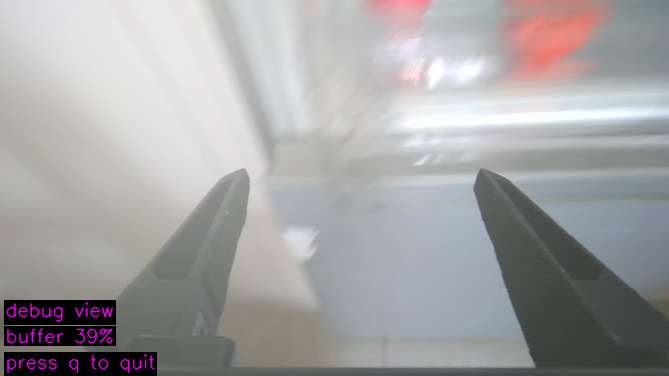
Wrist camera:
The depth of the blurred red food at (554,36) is 0.296 meters.
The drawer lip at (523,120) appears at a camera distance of 0.349 meters.
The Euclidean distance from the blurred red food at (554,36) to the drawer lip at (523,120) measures 0.082 meters.
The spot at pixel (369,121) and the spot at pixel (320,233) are 0.153 meters apart.
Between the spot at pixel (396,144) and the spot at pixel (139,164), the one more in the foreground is the spot at pixel (396,144).
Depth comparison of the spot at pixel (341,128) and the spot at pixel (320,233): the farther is the spot at pixel (320,233).
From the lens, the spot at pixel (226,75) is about 0.341 meters away.
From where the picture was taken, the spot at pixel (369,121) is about 0.361 meters away.
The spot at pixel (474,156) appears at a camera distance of 0.345 meters.
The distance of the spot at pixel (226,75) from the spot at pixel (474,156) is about 0.264 meters.
